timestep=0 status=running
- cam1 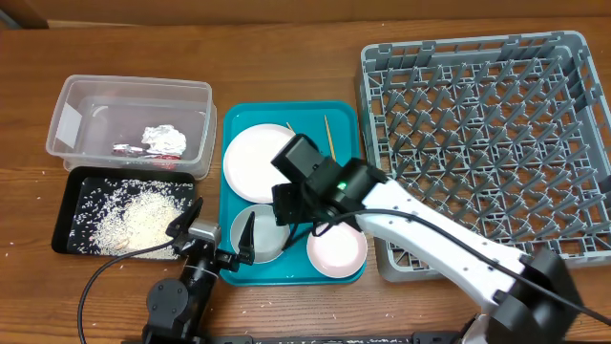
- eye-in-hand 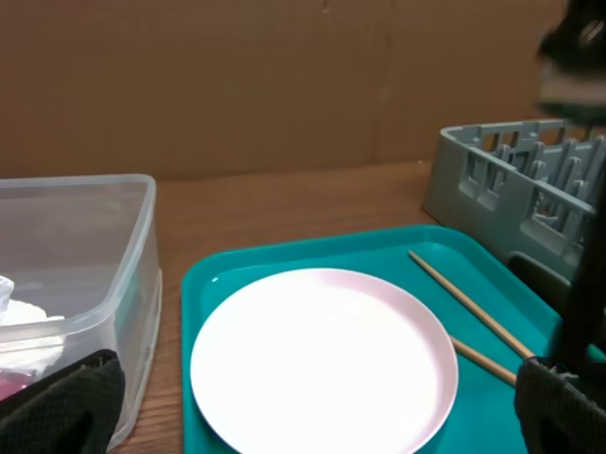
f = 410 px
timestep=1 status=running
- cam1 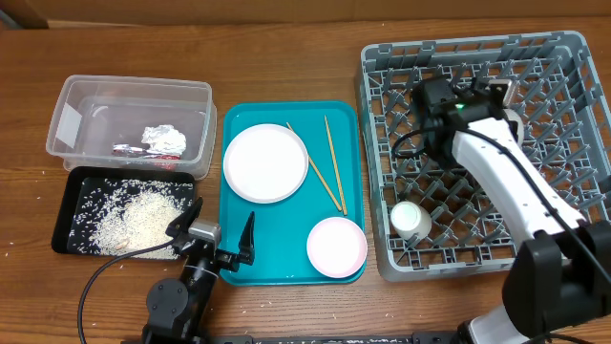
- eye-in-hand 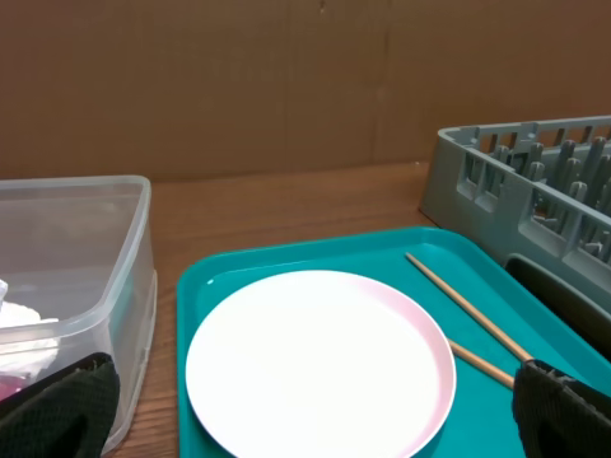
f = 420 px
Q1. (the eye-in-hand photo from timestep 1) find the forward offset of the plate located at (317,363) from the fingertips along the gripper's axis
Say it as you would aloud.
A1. One hundred sixty millimetres.

